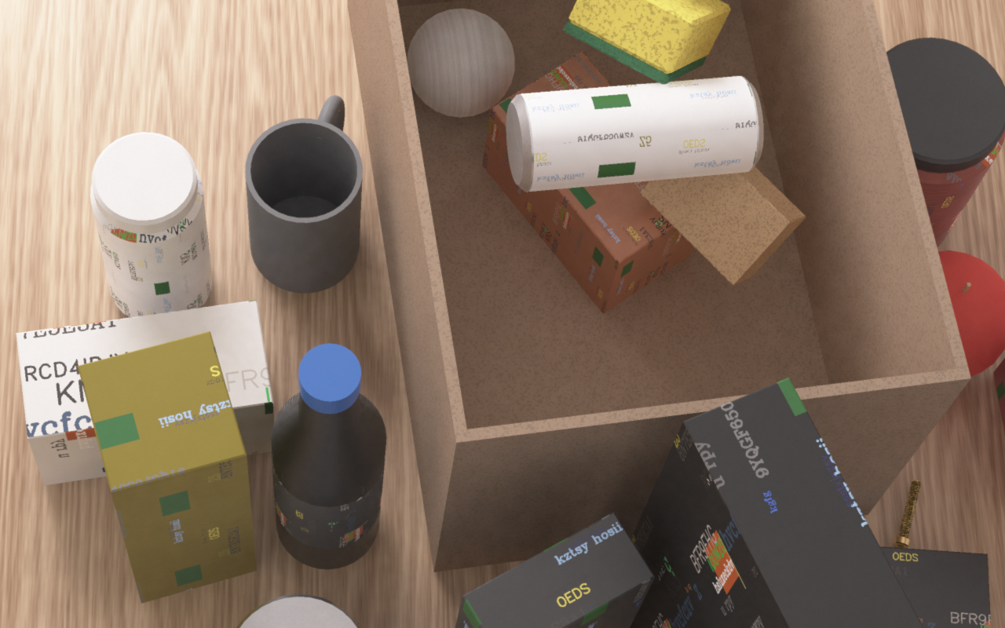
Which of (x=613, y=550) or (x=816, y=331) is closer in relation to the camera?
(x=613, y=550)

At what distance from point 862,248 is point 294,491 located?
34.6 cm

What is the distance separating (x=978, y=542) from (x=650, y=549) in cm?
26.9

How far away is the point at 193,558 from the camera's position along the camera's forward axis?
1.180m

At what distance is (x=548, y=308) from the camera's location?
1314 millimetres

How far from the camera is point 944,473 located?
51.00 inches

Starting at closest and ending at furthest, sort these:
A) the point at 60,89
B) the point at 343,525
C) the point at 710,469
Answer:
the point at 710,469 < the point at 343,525 < the point at 60,89

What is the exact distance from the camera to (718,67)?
4.563 ft

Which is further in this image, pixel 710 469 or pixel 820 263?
pixel 820 263

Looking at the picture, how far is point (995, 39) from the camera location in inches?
55.86

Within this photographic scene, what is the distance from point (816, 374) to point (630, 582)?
0.305 meters

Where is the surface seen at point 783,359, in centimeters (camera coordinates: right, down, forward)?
(17.0, 2.7, 131.3)

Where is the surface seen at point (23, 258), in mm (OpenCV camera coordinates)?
(-289, -33, 1303)

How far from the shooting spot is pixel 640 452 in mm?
1104

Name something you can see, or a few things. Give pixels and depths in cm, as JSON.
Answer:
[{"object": "jar", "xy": [151, 225], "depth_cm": 116.6}, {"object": "mug", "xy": [305, 188], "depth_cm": 132.0}]

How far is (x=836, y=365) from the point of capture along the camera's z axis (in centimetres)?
128.9

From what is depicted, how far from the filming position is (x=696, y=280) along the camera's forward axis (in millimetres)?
1330

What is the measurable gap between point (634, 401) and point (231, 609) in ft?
0.879
